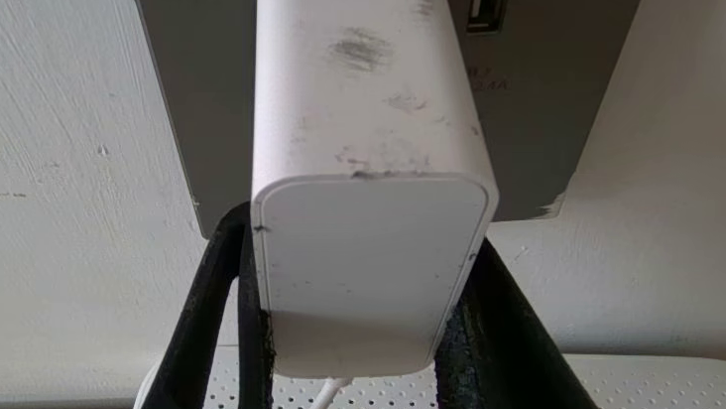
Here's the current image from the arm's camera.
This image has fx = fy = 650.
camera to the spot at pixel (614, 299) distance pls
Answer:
Around 18.5 cm
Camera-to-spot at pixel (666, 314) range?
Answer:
Around 19.4 cm
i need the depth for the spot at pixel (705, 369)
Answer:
Around 21.5 cm
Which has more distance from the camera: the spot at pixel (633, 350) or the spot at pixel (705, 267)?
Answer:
The spot at pixel (633, 350)
